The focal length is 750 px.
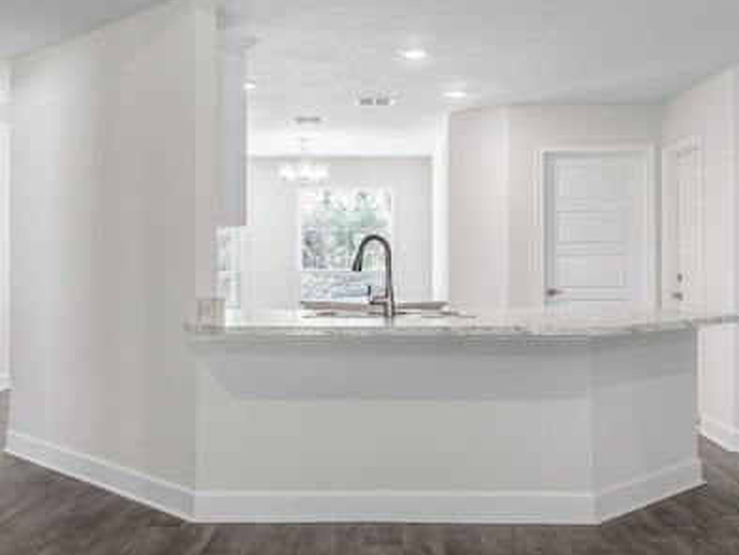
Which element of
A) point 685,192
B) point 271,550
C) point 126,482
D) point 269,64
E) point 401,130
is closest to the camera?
point 271,550

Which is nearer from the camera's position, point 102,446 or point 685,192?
point 102,446

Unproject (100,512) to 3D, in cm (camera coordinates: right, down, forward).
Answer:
(-127, 111, 362)

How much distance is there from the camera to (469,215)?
253 inches

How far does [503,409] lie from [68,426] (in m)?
2.44

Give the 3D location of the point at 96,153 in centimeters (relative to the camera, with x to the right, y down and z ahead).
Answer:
(-144, -66, 399)

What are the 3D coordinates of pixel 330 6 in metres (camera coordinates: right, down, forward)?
(-0.19, -1.31, 3.57)

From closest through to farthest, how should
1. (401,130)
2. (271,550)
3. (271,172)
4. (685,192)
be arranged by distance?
(271,550) → (685,192) → (401,130) → (271,172)

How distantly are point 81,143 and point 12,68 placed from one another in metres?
0.99

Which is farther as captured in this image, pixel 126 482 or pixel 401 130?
pixel 401 130

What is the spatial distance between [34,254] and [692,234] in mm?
4481

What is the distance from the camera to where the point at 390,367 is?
3.42 meters

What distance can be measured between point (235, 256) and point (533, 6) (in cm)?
696

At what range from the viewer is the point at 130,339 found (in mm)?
3814

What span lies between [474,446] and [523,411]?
0.90ft

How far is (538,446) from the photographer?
11.2 ft

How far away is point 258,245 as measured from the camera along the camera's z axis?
391 inches

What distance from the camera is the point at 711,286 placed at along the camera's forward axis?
16.3ft

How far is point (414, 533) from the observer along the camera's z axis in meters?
3.30

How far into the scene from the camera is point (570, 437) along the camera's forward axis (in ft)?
11.2

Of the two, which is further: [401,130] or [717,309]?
[401,130]

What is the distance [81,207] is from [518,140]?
3.46 m

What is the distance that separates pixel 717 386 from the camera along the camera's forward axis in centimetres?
494
